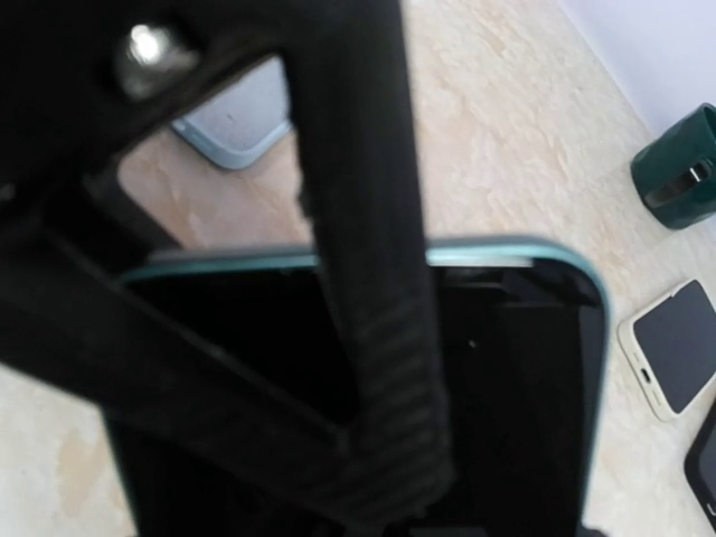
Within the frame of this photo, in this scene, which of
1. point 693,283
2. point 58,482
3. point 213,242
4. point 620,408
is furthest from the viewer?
point 693,283

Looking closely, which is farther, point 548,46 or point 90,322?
point 548,46

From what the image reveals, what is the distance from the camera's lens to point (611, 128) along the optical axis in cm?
50.6

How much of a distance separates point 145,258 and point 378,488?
0.045 metres

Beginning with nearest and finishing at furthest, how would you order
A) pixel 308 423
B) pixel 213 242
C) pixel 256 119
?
pixel 308 423 → pixel 213 242 → pixel 256 119

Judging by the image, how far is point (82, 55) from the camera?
0.043 metres

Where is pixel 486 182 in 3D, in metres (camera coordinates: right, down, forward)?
(0.086, -0.055, 0.359)

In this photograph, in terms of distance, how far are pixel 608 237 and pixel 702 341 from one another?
0.111 m

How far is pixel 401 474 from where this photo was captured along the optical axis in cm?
7.0

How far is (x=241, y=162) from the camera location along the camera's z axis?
10.36 inches

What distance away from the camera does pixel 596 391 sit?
84 mm

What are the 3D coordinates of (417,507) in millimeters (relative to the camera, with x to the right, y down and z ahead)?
(9, 32, 74)

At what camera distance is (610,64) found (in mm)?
587

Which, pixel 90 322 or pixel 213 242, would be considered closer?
pixel 90 322

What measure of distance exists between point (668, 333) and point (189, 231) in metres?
0.333

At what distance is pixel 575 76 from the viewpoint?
0.515 m

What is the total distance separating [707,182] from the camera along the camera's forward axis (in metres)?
0.417

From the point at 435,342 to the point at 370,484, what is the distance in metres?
0.022

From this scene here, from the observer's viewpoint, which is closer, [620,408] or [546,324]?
[546,324]

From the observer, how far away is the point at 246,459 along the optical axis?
6.5cm

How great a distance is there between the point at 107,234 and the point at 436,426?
50 mm

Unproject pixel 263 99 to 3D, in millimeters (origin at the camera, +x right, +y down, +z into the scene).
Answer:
(-47, -90, 293)

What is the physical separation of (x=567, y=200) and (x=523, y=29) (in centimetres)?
20.1
